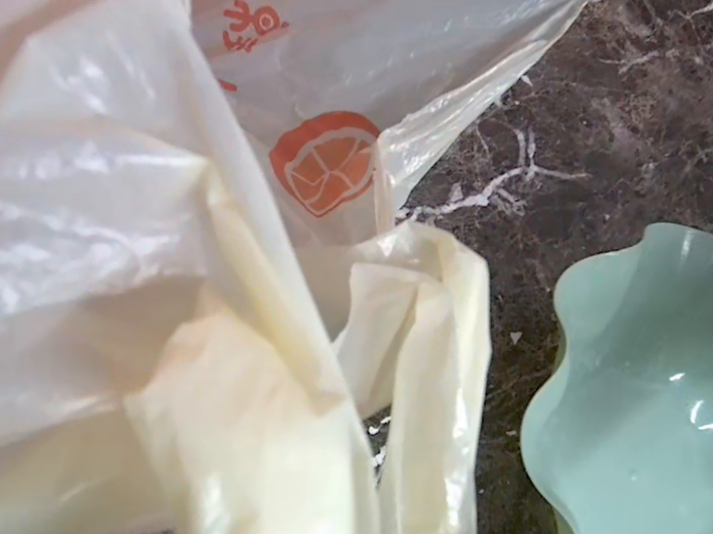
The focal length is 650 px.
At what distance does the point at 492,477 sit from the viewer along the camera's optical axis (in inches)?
12.98

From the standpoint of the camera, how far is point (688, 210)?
1.489 feet

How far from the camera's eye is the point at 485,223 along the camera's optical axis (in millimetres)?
381

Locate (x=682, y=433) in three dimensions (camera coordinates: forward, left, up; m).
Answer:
(0.379, -0.185, -0.090)

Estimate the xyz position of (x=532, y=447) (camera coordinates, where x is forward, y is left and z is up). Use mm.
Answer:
(282, -75, -74)

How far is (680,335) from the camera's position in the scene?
0.377 meters

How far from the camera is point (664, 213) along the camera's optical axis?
445mm

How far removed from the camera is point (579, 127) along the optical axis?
0.437 metres

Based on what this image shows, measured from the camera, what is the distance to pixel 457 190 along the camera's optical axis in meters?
0.381

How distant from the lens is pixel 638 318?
0.365m

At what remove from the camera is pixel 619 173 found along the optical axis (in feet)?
1.442

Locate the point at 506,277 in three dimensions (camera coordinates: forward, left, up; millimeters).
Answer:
(375, -83, -7)
